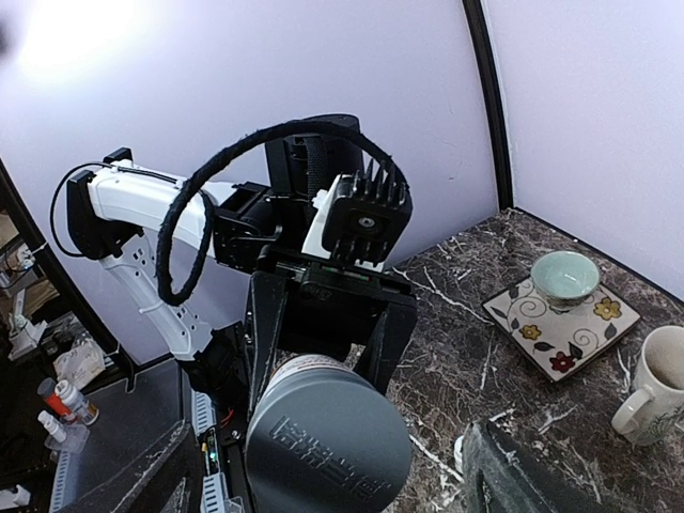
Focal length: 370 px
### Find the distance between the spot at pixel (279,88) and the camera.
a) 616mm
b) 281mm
a)

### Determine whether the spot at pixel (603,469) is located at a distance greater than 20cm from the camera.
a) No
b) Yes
b)

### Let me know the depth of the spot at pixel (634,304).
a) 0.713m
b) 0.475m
b)

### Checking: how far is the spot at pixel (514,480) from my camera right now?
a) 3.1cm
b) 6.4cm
b)

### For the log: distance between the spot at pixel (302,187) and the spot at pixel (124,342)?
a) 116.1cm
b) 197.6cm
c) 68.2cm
c)

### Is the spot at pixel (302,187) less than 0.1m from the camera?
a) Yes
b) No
b)

